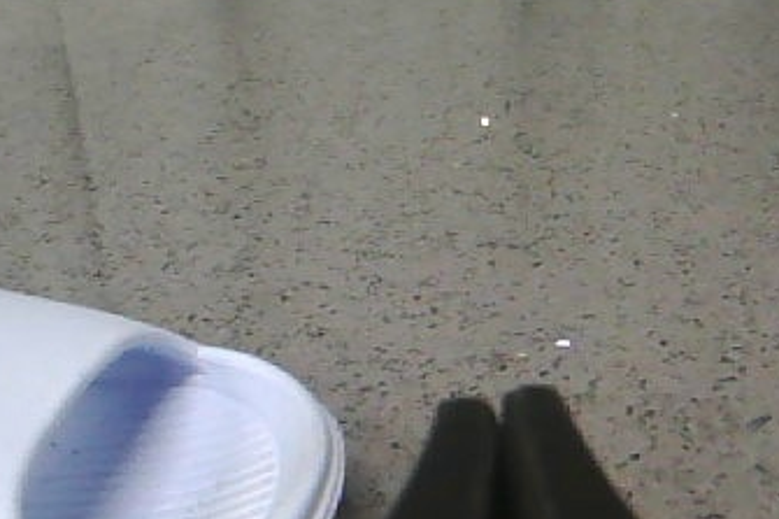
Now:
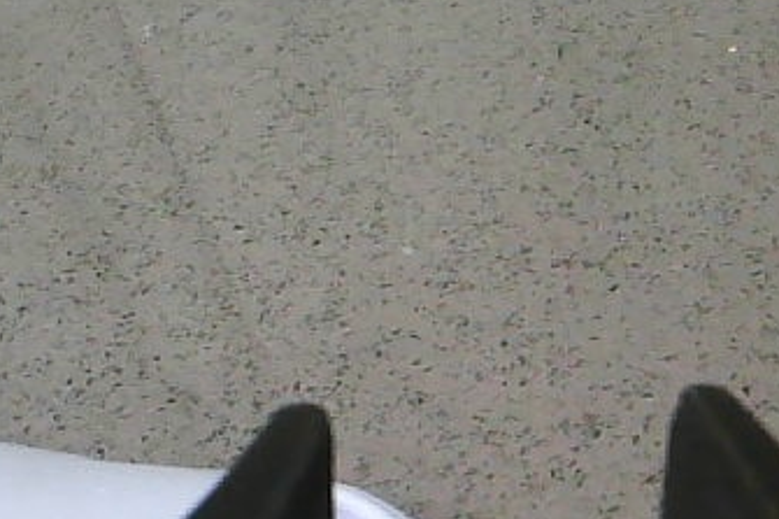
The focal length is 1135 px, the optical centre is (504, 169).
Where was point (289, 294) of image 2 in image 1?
[199, 251]
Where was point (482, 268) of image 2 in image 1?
[404, 244]
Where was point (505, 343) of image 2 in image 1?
[418, 297]
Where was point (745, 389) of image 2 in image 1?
[661, 343]
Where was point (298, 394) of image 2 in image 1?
[192, 322]
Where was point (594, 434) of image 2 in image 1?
[500, 367]
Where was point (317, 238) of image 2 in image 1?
[238, 214]
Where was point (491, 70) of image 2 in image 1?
[438, 113]
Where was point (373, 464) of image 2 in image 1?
hidden
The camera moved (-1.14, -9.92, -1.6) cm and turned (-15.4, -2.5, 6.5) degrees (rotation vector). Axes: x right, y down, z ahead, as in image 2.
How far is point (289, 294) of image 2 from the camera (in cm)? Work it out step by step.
Same point in image 1: (199, 251)
Lens distortion: small
With the camera's turn undone = (199, 251) rotated by (15.4, 2.5, -6.5) degrees = (242, -24)
Shift in y = -24 - 294 = -318 px
Pixels from centre = -24 - 169 = -193 px
Depth = (focal length × move down - pixels from centre × move ahead) / shift = (1135 × (-9.92) - (-193) × (-1.6)) / (-318) = (-11259.2 - 308.8) / (-318) = -11568 / (-318) = 36.4 cm
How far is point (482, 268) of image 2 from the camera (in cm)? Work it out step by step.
Same point in image 1: (404, 244)
Lens distortion: small
With the camera's turn undone = (404, 244) rotated by (15.4, 2.5, -6.5) degrees = (444, -55)
Shift in y = -55 - 268 = -323 px
Pixels from centre = -55 - 169 = -224 px
Depth = (focal length × move down - pixels from centre × move ahead) / shift = (1135 × (-9.92) - (-224) × (-1.6)) / (-323) = (-11259.2 - 358.4) / (-323) = -11617.6 / (-323) = 36.0 cm
